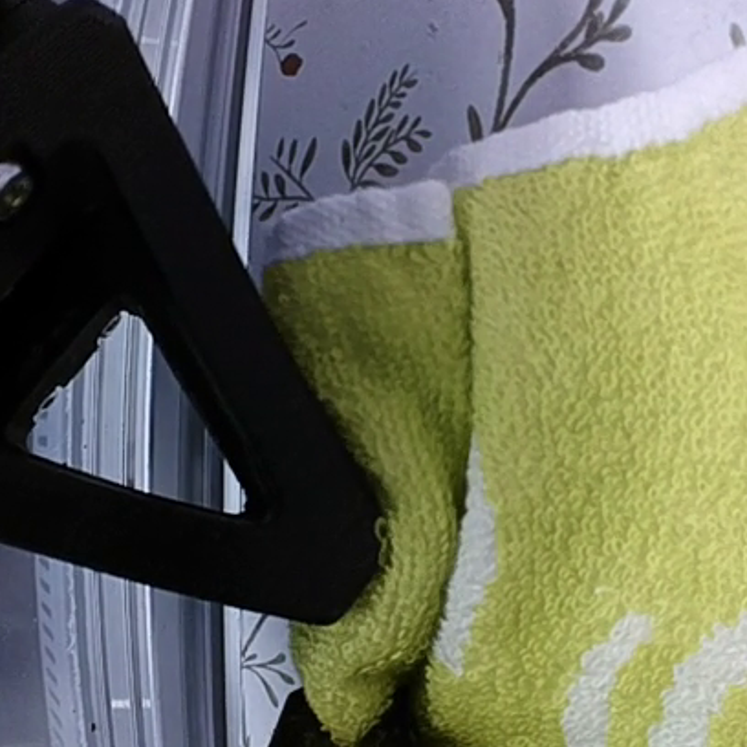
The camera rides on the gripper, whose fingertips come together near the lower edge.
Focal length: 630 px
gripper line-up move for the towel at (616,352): right 2.8 cm and up 6.4 cm
